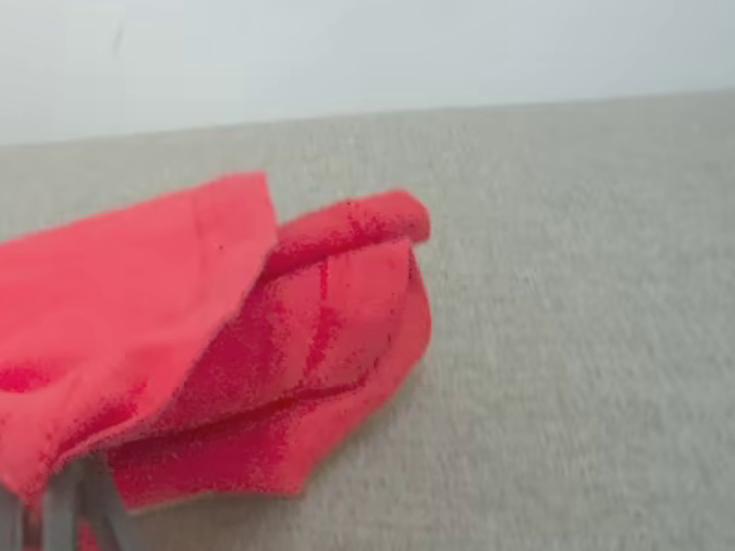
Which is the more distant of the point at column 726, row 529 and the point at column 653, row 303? The point at column 653, row 303
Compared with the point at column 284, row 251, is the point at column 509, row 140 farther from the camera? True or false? True
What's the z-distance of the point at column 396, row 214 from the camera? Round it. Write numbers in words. Eight inches
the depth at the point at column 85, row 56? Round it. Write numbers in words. Twenty-two inches
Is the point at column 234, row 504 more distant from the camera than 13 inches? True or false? False
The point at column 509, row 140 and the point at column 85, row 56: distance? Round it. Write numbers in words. Twelve inches
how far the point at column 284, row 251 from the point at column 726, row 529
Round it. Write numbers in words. Four inches
